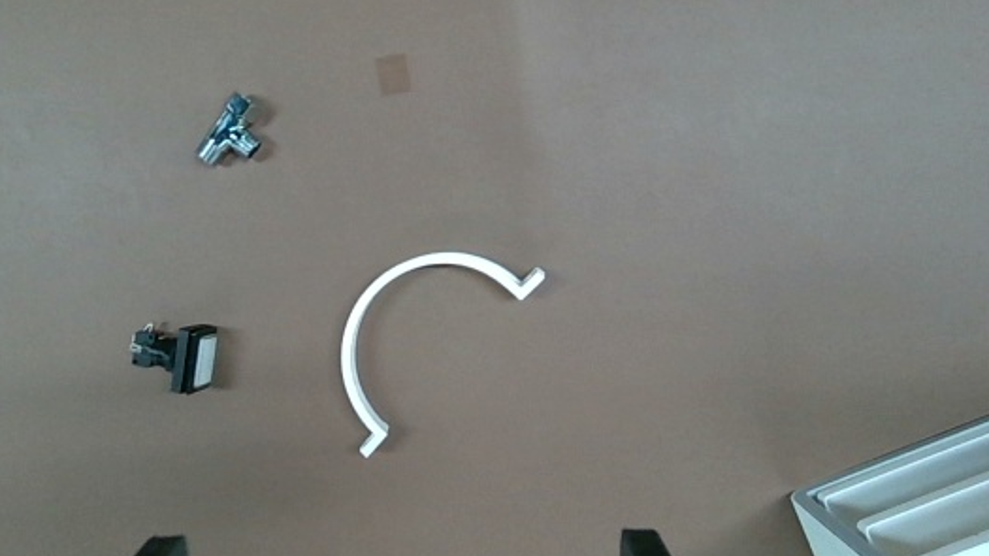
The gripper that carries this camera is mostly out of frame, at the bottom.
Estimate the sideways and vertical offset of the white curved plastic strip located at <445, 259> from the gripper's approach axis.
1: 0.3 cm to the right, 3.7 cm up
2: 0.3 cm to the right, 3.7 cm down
1
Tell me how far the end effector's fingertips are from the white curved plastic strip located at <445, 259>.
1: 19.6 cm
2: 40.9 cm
2
